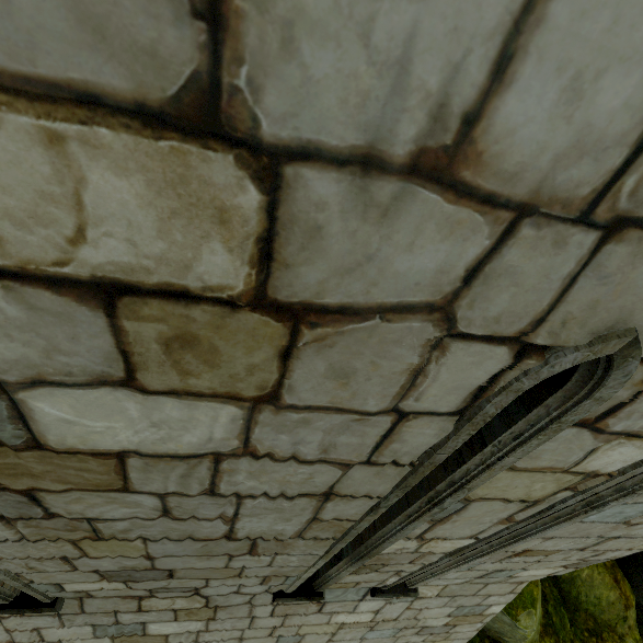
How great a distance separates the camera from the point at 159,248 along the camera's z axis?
1.95 ft

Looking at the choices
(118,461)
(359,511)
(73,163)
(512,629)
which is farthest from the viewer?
(512,629)

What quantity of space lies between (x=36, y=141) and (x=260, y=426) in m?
0.83

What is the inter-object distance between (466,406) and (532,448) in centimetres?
42

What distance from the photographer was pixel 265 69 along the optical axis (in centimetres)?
42

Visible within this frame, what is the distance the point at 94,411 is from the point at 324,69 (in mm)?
966

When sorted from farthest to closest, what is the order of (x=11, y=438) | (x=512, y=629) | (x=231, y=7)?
(x=512, y=629) → (x=11, y=438) → (x=231, y=7)

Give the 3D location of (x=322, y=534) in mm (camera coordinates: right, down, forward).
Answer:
(5, 1182, 1957)

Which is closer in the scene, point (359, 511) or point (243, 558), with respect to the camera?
point (359, 511)

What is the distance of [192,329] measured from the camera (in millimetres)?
741

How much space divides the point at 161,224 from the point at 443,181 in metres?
0.45

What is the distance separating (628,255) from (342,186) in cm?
58

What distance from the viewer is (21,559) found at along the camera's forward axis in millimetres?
1918

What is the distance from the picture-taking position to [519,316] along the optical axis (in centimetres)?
77

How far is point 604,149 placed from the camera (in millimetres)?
522

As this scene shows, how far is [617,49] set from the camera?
1.43 feet

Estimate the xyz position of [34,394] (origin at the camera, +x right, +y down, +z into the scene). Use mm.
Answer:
(-711, 181, 865)

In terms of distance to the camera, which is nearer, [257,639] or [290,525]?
[290,525]

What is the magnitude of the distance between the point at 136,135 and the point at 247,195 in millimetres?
160

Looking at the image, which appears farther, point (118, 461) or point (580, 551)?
point (580, 551)

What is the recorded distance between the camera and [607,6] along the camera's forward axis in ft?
1.33

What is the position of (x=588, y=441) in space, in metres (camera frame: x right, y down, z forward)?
(0.97, 0.44, 1.28)

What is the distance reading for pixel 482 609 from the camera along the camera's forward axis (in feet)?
14.2
